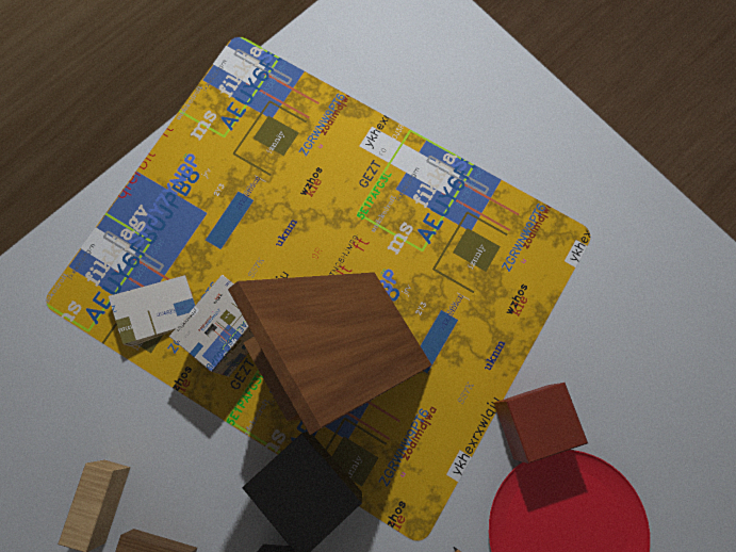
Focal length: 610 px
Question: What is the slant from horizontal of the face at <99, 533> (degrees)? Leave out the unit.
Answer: 90

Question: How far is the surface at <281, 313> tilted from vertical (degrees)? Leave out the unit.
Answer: 27

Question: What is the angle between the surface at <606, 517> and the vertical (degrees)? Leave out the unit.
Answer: 90

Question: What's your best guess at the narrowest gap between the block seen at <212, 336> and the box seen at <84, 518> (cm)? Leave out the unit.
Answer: 11.6

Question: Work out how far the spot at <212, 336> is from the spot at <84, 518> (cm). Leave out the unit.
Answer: 18.4

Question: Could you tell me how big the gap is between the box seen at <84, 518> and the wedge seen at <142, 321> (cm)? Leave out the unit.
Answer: 10.4

